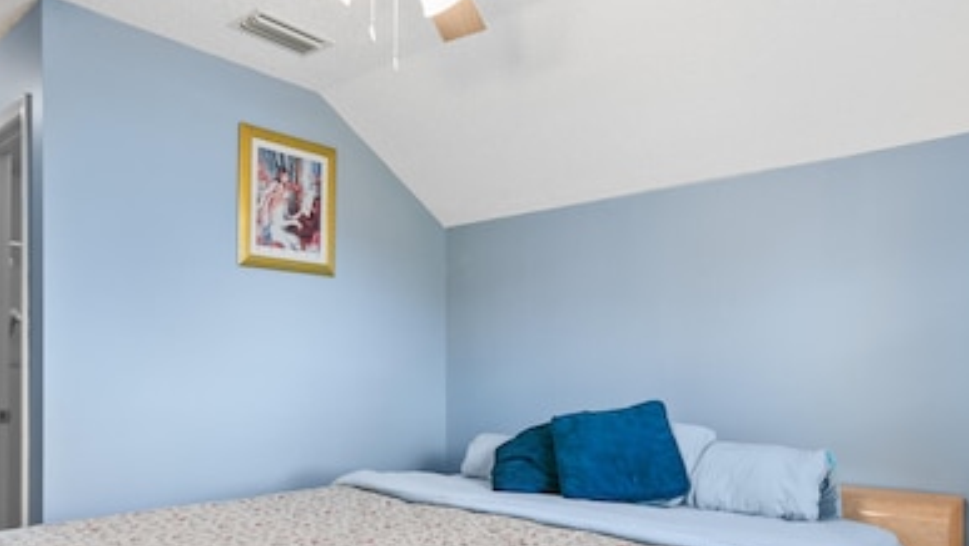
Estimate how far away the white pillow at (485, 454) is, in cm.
332.8
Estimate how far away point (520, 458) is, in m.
2.84
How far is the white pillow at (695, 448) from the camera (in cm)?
278.2
